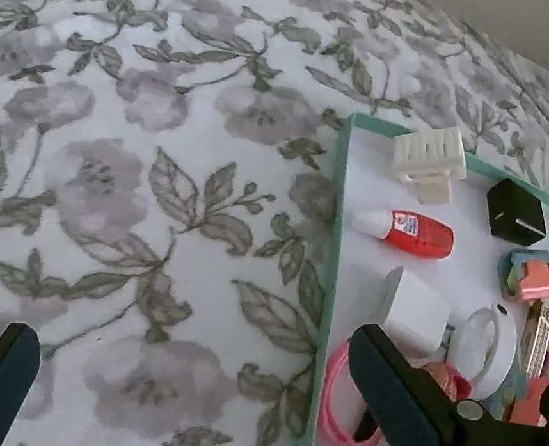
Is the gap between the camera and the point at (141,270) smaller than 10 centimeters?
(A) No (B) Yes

A

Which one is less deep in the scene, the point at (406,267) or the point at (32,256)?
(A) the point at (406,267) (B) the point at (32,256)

B

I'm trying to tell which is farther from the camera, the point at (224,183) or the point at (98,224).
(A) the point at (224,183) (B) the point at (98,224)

A

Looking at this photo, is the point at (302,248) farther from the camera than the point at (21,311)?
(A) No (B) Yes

B

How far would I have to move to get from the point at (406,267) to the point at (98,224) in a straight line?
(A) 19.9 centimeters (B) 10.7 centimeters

A

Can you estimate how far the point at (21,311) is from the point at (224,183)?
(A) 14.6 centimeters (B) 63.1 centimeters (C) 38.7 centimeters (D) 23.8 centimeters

A

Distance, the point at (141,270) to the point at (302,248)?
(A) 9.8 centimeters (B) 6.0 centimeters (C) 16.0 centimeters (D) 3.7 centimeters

A

